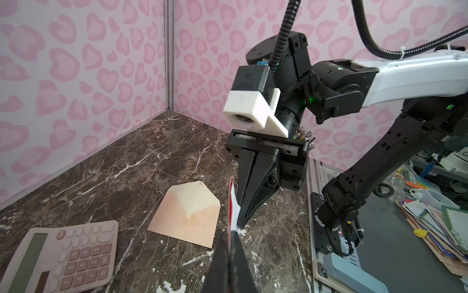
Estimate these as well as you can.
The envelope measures 16.0cm across.
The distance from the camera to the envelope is 42.6cm.
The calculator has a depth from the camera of 30.4cm.
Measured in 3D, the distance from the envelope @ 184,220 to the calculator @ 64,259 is 22.8cm.
